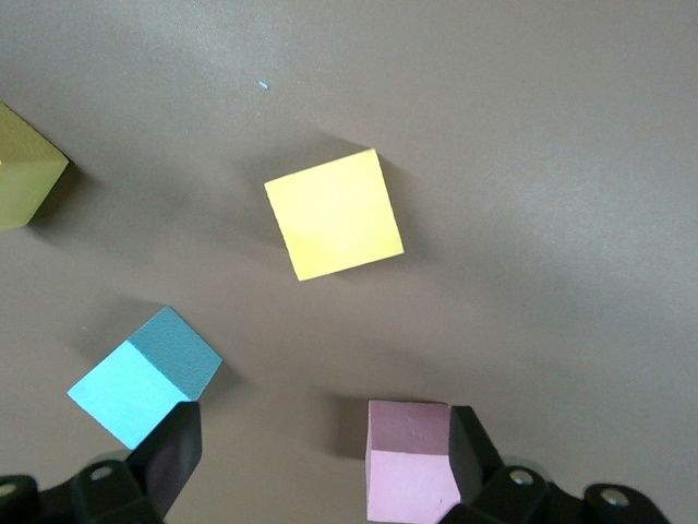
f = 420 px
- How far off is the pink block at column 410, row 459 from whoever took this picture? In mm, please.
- 280 mm
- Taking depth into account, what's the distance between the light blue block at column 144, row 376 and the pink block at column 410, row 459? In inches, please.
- 7.1 in
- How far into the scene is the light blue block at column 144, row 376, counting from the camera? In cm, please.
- 26.9 cm
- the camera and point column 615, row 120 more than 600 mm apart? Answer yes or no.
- No
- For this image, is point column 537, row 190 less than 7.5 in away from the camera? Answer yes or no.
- No
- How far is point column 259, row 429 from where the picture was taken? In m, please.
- 0.346 m
